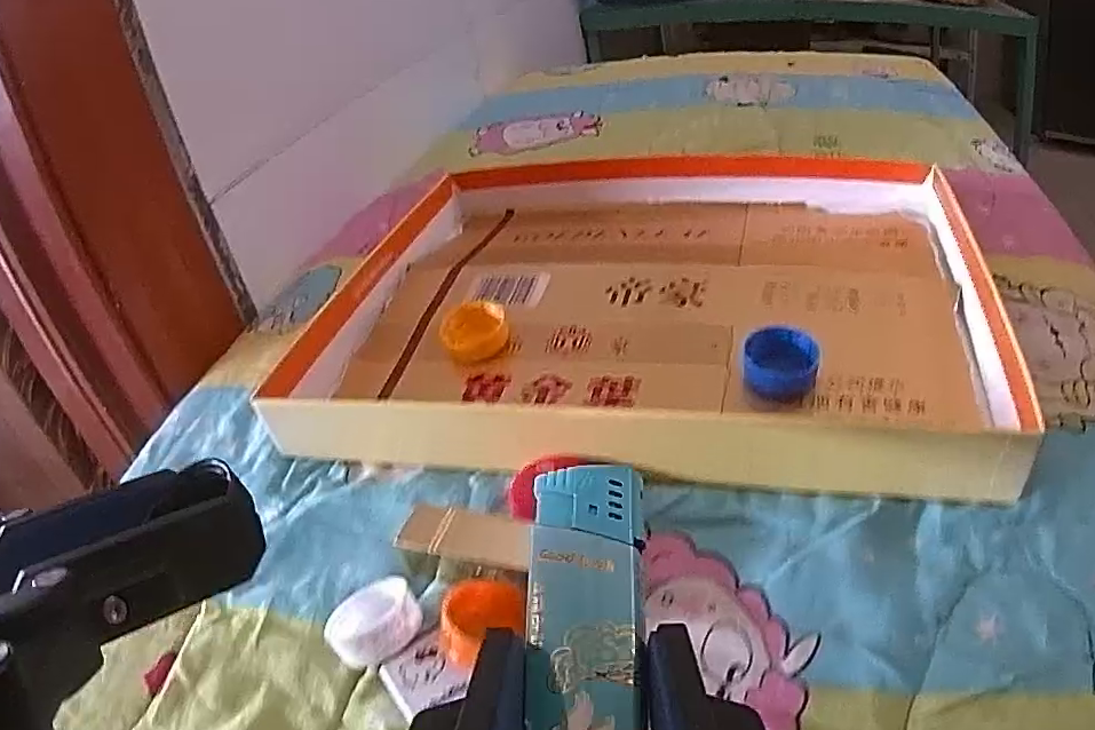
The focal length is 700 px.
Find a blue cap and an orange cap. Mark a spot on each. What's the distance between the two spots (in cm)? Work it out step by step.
Blue cap: at (779, 362), depth: about 27.3 cm
Orange cap: at (476, 332), depth: about 31.6 cm
Offset across the image: about 12.9 cm
Depth offset = 31.6 - 27.3 = 4.3 cm
Total distance = sqrt(offset across the image^2 + depth offset^2) = sqrt(12.9^2 + 4.3^2) = 13.6 cm
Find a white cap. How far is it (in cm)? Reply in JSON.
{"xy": [371, 624], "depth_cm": 20.6}
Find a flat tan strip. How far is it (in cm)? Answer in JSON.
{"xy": [465, 537], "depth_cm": 22.2}
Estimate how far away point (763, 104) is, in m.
0.54
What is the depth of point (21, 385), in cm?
41.3
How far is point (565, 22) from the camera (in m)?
0.98
